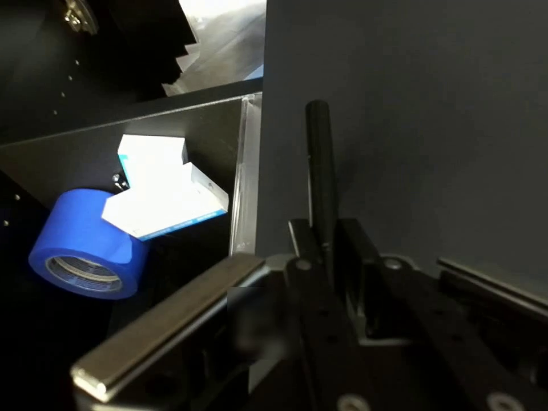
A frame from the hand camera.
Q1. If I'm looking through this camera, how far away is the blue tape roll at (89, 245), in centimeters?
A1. 38.1 centimeters

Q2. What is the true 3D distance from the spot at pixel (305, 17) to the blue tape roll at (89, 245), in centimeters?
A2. 27.0 centimeters

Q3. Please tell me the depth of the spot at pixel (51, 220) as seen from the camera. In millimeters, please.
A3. 401 millimeters

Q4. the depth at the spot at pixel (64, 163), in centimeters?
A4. 38.8 centimeters

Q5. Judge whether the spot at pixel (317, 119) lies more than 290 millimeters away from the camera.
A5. No

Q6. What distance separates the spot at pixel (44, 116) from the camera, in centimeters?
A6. 46.4 centimeters

